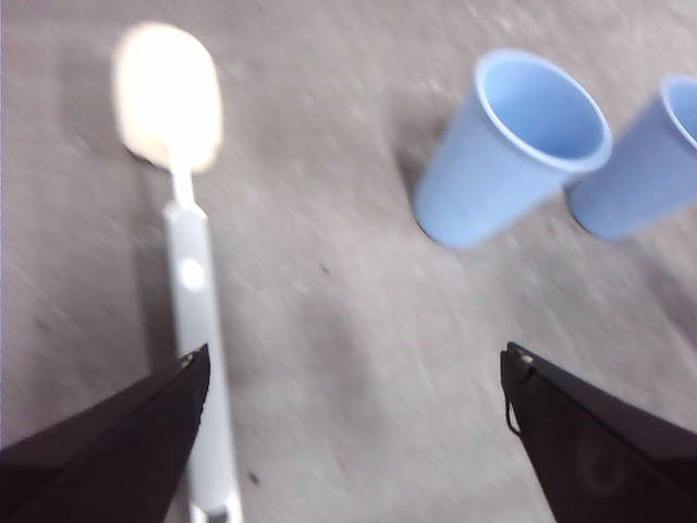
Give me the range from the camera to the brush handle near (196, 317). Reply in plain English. Depth: 243 mm.
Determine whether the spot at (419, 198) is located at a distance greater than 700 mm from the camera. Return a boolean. False
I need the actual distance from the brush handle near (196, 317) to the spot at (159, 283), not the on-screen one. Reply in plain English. Around 35 mm, point to point.
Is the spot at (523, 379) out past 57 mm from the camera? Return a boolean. True
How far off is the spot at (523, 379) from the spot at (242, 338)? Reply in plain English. Somewhere around 174 mm.
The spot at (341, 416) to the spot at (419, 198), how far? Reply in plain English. Around 154 mm, point to point.
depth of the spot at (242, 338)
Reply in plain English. About 261 mm from the camera.
